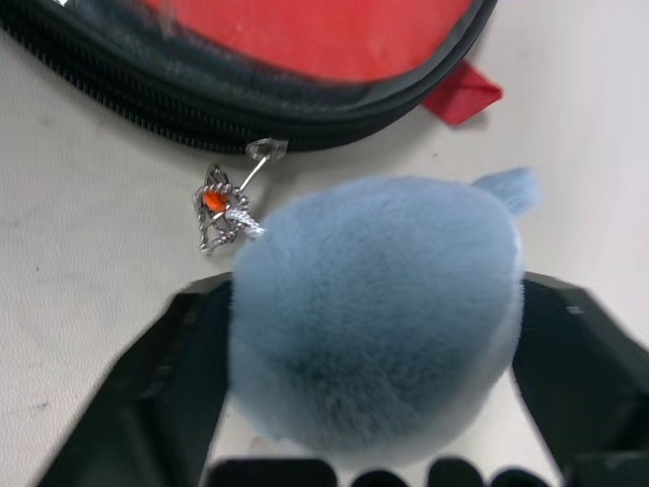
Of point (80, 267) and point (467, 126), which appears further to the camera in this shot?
point (467, 126)

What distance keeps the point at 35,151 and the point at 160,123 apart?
3.6cm

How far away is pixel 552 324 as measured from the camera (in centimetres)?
7.6

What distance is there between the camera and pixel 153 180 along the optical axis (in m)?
0.124

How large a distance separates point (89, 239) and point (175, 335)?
0.070m

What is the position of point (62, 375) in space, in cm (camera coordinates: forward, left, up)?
(11.9, 7.7, -3.9)

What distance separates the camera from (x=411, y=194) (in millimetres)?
86

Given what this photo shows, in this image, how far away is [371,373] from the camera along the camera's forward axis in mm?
77

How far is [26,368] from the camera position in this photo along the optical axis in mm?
115

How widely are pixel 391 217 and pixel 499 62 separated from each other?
5.04 inches

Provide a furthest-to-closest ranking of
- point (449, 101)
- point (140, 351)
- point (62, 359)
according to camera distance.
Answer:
point (449, 101) → point (62, 359) → point (140, 351)

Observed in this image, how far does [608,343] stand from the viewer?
67 millimetres

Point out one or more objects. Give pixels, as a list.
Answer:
- short chain [227, 209]

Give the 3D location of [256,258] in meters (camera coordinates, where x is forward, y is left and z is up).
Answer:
(0.088, 0.014, -0.003)

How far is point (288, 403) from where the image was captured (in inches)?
3.19

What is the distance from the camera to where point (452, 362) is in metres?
0.077

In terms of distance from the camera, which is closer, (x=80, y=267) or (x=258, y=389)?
(x=258, y=389)

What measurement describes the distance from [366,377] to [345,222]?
3.1 cm
